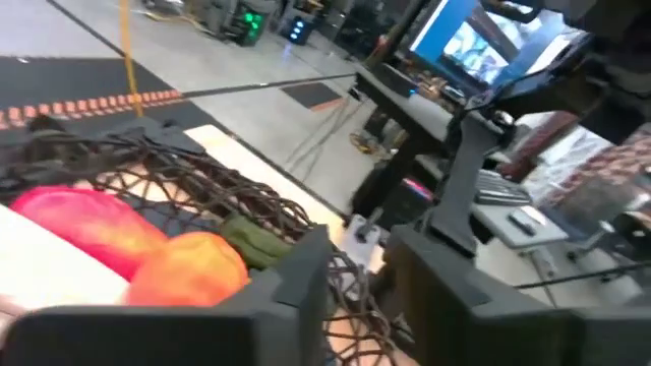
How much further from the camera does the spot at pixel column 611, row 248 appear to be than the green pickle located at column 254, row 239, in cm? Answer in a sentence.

Compared with the green pickle located at column 254, row 239, the spot at pixel column 611, row 248 is farther from the lens by 386.6 cm.

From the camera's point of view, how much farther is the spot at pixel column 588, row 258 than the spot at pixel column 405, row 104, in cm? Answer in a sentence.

Taking the spot at pixel column 405, row 104 as the reference, the spot at pixel column 588, row 258 is farther away by 342.3 cm.

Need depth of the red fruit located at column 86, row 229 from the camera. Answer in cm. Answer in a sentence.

The range from the camera to the red fruit located at column 86, row 229 is 20.8 cm.

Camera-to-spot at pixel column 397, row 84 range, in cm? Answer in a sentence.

The spot at pixel column 397, row 84 sits 108.9 cm from the camera.

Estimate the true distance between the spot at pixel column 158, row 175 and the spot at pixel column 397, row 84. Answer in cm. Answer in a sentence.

The actual distance between the spot at pixel column 158, row 175 and the spot at pixel column 397, row 84 is close to 87.6 cm.

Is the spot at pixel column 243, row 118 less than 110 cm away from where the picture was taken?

No.

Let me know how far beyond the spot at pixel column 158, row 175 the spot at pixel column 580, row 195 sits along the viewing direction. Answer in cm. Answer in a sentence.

From the camera, the spot at pixel column 580, row 195 is more distant than the spot at pixel column 158, row 175 by 363.5 cm.

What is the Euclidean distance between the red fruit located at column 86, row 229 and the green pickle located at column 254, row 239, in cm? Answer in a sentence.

Measured point to point, the red fruit located at column 86, row 229 and the green pickle located at column 254, row 239 are 12.9 cm apart.

